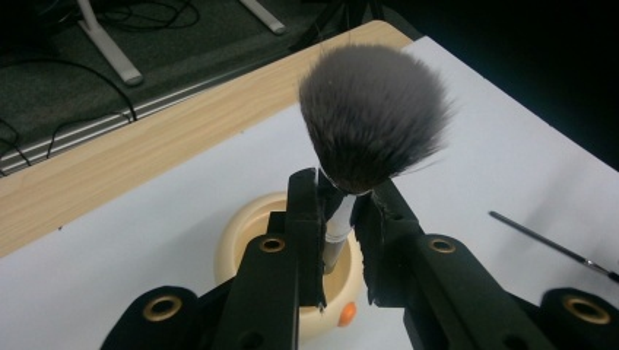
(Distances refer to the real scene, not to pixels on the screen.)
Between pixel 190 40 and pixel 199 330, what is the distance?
1.63m

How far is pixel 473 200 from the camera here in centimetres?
38.3

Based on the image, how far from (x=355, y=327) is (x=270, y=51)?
143.8cm

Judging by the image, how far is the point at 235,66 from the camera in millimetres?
1420

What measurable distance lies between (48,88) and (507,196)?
1.63 m

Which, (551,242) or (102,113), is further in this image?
(102,113)

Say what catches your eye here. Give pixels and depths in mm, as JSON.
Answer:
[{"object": "brush", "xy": [373, 115], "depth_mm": 64}, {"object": "thin dark rod", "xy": [555, 244], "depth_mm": 368}]

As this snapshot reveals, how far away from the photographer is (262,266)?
0.211 feet

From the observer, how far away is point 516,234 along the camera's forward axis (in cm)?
36.9

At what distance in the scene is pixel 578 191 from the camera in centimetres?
42.2

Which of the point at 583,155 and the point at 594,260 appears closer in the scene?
the point at 594,260

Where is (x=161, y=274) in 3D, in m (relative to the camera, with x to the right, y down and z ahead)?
(-0.131, 0.088, 0.280)

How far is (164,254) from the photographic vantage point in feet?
0.95

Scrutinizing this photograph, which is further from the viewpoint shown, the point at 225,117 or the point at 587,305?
the point at 225,117

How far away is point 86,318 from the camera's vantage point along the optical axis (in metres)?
0.25

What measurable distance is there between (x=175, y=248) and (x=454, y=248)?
0.28 m

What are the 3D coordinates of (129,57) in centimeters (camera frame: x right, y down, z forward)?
(-76.7, -50.2, 133.8)

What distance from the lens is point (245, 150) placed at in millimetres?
365
